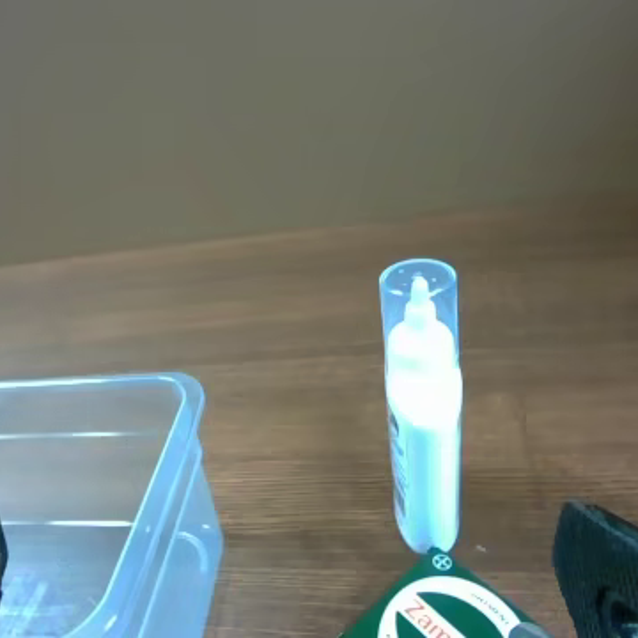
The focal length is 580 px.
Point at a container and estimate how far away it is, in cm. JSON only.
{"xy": [77, 449], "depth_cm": 29.8}
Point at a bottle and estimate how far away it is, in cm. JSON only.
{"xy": [427, 316], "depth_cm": 20.9}
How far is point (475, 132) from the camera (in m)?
0.54
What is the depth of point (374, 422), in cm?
35.5
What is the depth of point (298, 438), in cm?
35.4
